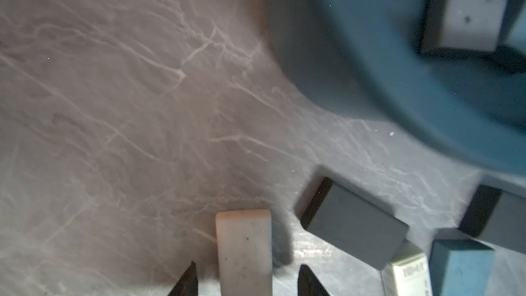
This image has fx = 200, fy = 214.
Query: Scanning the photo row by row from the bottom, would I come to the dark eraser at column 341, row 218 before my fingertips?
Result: no
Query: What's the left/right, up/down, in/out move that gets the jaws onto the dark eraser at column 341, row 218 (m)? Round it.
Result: 0.04 to the right, then 0.03 up, then 0.01 forward
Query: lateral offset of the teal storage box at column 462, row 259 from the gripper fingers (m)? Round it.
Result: 0.10 to the right
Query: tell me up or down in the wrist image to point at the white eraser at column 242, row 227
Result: up
